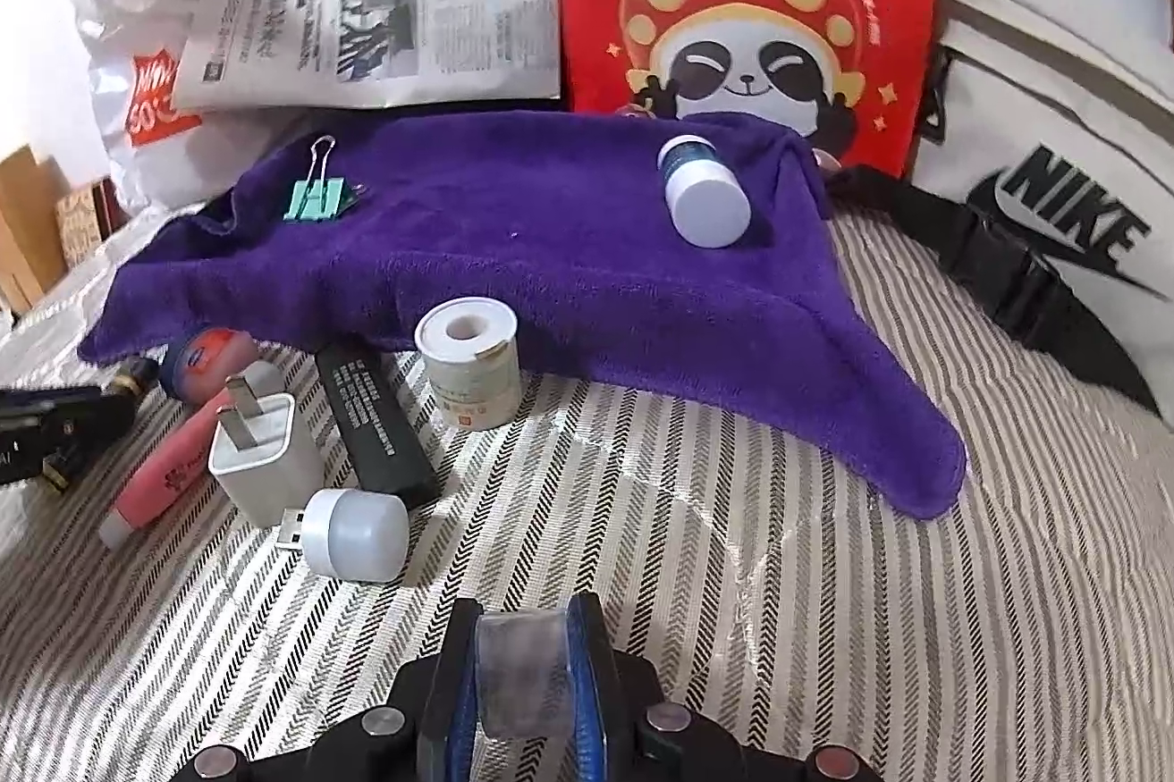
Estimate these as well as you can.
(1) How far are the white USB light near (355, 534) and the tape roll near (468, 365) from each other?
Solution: Roughly 0.056 metres in a straight line.
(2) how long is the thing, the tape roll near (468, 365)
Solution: It's about 0.041 metres long.
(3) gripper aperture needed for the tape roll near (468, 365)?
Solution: Somewhere near 0.027 metres.
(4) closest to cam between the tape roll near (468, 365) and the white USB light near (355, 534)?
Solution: Looks like the white USB light.
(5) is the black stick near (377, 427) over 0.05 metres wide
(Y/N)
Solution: N.
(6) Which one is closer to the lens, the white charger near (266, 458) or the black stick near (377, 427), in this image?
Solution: Looks like the white charger.
